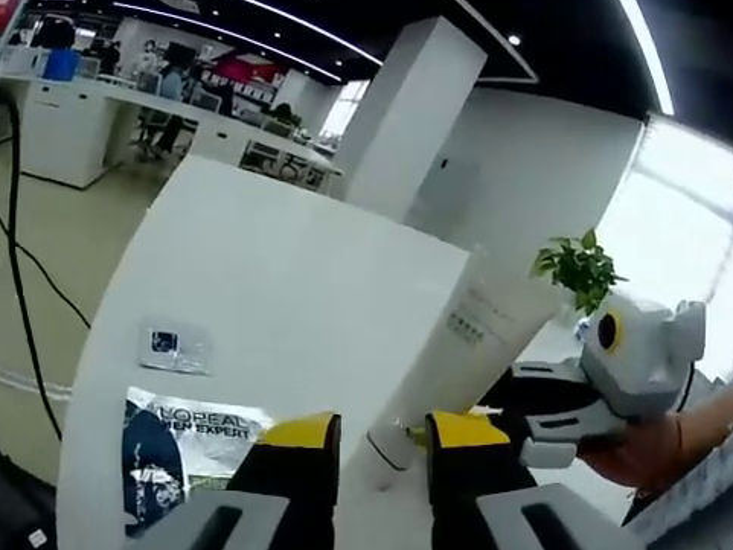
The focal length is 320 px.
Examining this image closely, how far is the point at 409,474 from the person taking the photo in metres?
0.225

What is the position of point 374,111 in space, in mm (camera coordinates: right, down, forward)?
(60, -1503, 2699)

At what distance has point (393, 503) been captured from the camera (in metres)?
0.193

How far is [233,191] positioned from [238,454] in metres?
0.638

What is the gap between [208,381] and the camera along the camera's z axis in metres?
0.223

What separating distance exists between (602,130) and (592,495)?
3009 millimetres

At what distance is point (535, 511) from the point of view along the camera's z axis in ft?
0.154

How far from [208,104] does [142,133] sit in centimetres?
86.6

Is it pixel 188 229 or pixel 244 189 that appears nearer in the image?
pixel 188 229

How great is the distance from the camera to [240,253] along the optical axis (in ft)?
1.445

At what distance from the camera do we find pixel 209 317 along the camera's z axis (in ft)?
0.954

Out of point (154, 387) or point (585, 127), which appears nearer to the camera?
point (154, 387)

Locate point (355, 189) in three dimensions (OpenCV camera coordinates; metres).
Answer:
(-0.097, -0.756, 2.786)

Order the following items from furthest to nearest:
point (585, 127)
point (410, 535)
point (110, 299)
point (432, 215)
point (432, 215) > point (585, 127) > point (110, 299) > point (410, 535)

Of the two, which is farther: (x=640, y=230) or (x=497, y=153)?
(x=497, y=153)

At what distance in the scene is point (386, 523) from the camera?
0.175m

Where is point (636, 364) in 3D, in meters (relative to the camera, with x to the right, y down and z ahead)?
(0.149, 0.052, 0.127)

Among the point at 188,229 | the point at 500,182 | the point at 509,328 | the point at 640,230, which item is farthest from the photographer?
the point at 500,182

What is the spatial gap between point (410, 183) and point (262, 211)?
2.508 metres

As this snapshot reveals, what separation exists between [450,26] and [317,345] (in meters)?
3.122

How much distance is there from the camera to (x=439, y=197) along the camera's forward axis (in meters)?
3.545

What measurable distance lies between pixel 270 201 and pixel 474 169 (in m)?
3.001

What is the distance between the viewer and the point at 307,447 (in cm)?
8.5
